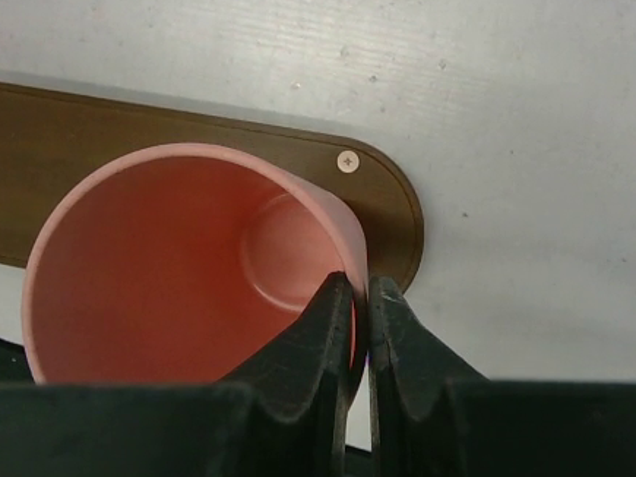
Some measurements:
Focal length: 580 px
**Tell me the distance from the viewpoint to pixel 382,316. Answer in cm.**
~10.9 cm

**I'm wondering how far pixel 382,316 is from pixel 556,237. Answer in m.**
~0.221 m

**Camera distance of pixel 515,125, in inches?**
~11.6 in

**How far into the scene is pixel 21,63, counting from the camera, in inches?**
~13.8 in

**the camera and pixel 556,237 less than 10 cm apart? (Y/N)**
N

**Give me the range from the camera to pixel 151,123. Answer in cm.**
~31.1 cm

